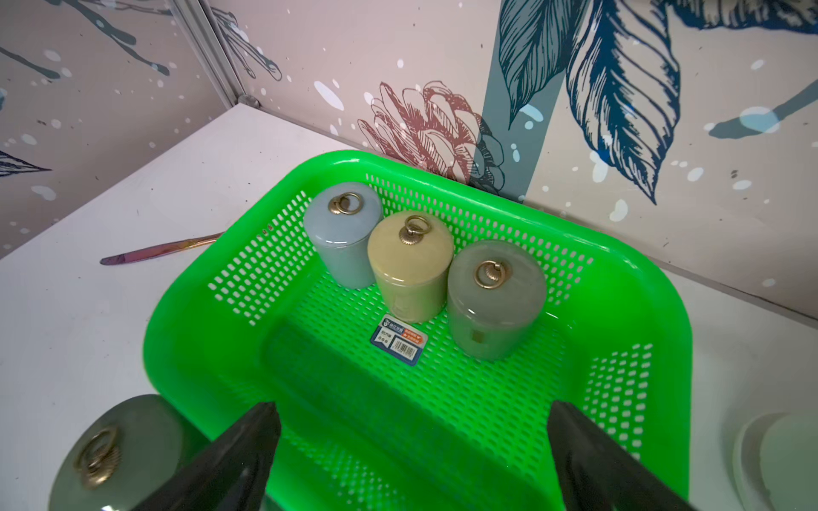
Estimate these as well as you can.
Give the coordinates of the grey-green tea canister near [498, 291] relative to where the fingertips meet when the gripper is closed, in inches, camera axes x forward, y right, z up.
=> (5.1, 2.7, 0.9)
